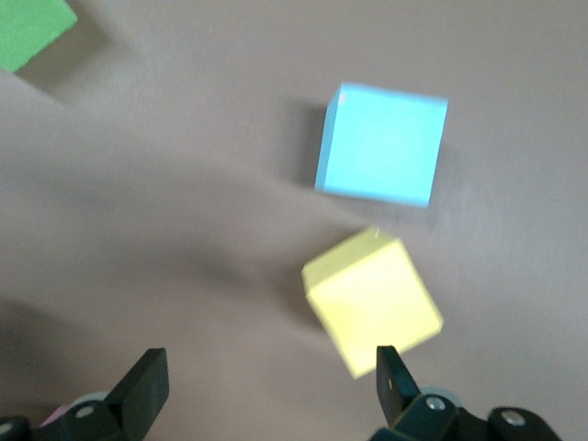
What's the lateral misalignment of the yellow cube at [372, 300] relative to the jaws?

right 0.054 m

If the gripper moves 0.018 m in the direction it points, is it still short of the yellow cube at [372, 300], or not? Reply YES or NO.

YES

